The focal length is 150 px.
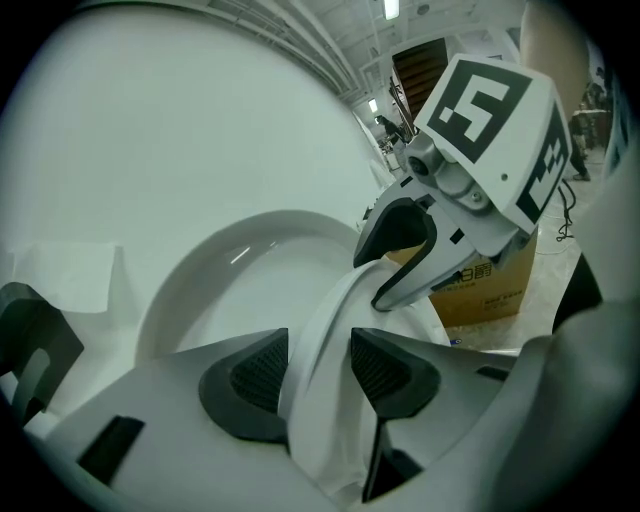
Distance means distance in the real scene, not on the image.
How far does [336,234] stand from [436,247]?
0.14m

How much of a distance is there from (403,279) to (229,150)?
0.44 meters

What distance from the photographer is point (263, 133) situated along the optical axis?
0.40 metres

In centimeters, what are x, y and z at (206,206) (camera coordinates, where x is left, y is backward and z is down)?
(21.6, -23.9, -9.1)

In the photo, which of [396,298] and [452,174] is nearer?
[452,174]

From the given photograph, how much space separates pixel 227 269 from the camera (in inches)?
4.86

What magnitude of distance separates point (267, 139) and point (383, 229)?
1.625 feet

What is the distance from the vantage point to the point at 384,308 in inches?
4.89

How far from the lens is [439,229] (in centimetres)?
8.7

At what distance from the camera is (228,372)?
0.04m

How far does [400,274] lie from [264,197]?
1.172 ft

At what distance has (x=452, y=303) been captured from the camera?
58.2cm

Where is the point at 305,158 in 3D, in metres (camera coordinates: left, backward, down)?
(0.064, -0.557, -0.395)

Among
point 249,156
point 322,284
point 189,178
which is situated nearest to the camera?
point 322,284

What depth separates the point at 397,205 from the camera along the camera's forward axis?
0.414ft

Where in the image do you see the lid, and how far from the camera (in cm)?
[240,271], 13.7 cm

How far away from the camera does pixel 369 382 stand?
0.07m

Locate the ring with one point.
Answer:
(330,319)

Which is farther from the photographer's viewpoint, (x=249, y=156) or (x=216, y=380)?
(x=249, y=156)
